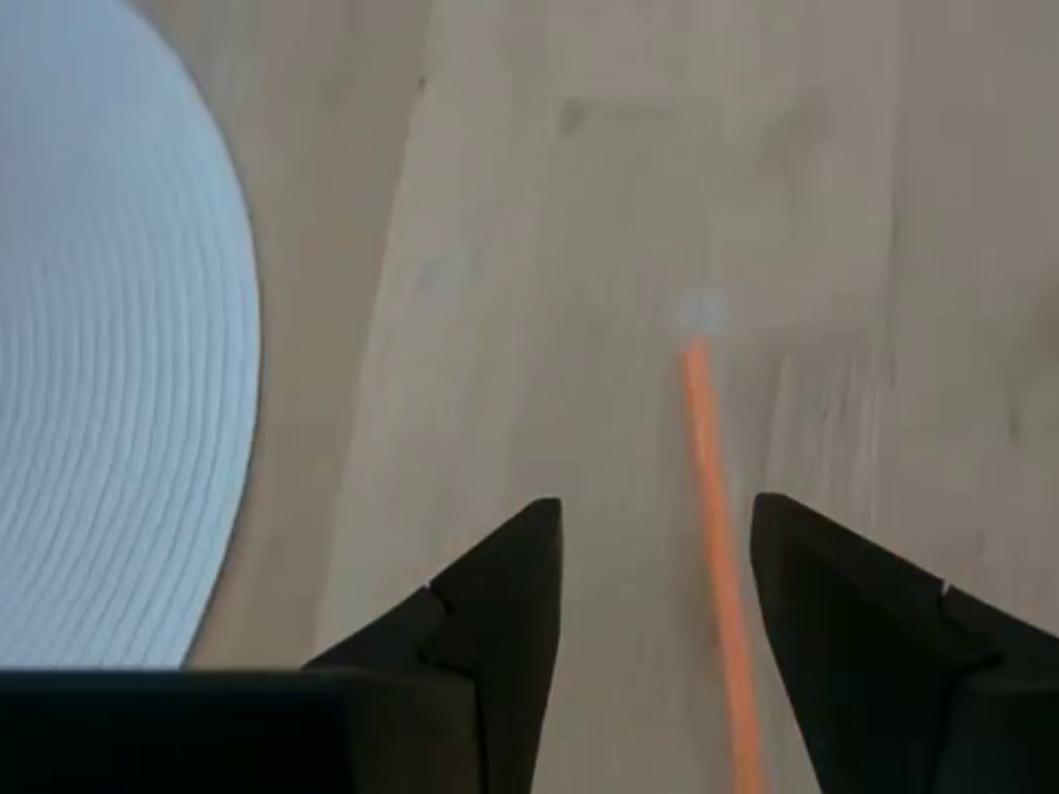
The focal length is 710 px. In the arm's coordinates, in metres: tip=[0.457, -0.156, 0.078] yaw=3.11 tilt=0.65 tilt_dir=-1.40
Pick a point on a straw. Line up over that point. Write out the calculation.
Straw: at (711, 519)
Going straight down, the gripper lands at: (669, 551)
Gap right in the picture ≈ 0.010 m
Gap up in the picture ≈ 0.007 m
Picture right, in the arm's axes = (cos(yaw), sin(yaw)) = (cos(3.11), sin(3.11)) = (-1.000, 0.032)
Picture up, in the arm's axes = (-sin(yaw), cos(yaw)) = (-0.032, -1.000)
Move = gap right * picture right + gap up * picture up = 0.010 * (-1.000, 0.032) + 0.007 * (-0.032, -1.000) = (-0.010, -0.007) m
New position = tip + move = (0.457, -0.156) + (-0.010, -0.007) = (0.447, -0.163) m
Length of the move = sqrt((-0.010)^2 + (-0.007)^2) = 0.012 m
Already lined up (within 0.02 m)? 0.012 < 0.02, so yes
